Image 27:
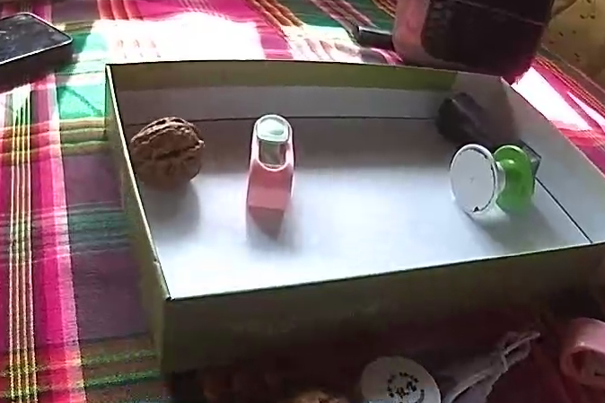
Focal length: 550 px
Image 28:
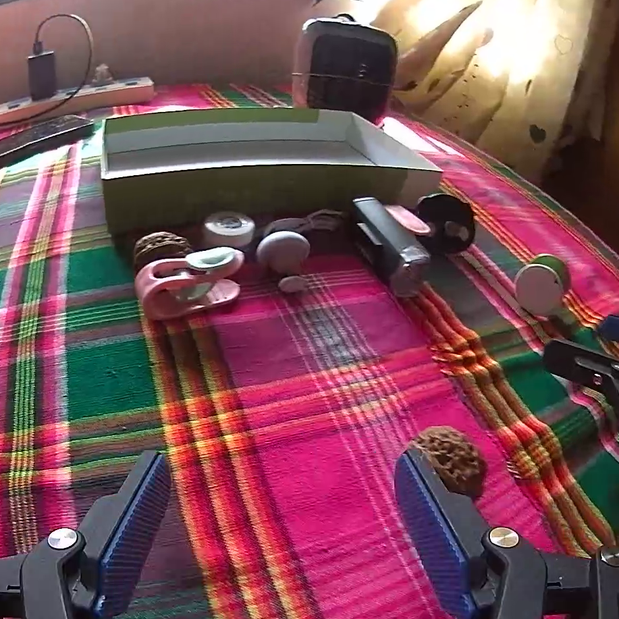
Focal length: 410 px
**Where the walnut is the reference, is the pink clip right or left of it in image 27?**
right

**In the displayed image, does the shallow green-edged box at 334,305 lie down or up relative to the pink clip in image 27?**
down

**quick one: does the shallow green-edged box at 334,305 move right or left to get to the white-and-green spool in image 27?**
right

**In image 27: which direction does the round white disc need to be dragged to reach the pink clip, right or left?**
left

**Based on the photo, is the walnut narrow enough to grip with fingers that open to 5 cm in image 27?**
Yes.

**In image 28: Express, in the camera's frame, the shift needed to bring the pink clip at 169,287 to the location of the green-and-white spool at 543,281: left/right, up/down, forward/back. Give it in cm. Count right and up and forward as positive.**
[+20.8, +1.5, +3.9]

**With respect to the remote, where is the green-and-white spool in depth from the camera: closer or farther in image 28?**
closer

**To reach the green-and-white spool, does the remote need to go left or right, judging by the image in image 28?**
right

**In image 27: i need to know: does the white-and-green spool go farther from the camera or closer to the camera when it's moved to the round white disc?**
closer

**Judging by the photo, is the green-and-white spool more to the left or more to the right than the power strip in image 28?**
right

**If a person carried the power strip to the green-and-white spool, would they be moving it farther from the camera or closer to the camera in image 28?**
closer

